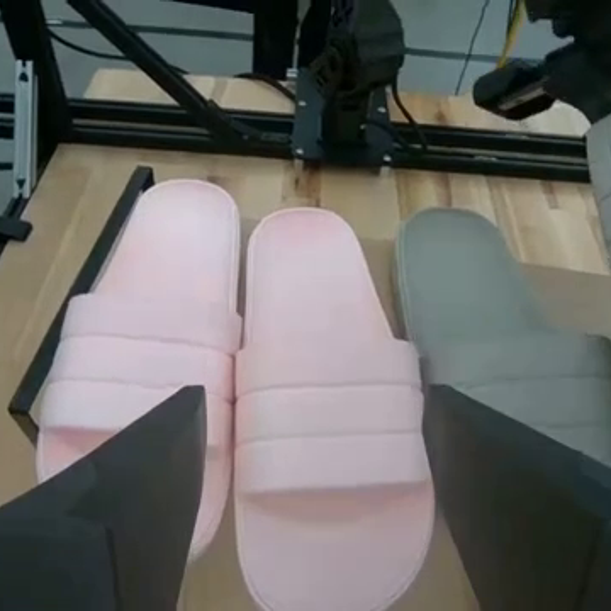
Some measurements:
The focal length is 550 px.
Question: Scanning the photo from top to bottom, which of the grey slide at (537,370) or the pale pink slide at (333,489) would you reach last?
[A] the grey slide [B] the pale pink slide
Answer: B

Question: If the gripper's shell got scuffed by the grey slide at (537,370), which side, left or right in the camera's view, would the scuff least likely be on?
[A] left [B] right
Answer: A

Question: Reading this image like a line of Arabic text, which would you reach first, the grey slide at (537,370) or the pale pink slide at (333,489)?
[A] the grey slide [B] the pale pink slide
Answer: A

